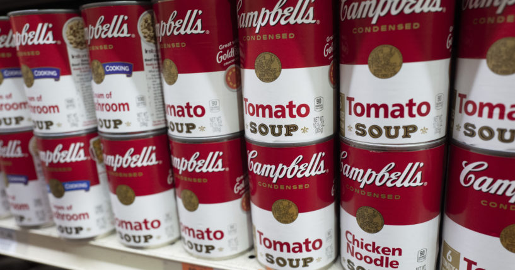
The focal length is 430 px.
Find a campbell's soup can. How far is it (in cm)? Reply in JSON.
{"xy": [54, 68], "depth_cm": 34.0}
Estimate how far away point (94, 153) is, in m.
0.370
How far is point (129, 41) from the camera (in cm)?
31.3
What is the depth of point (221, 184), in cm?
31.8
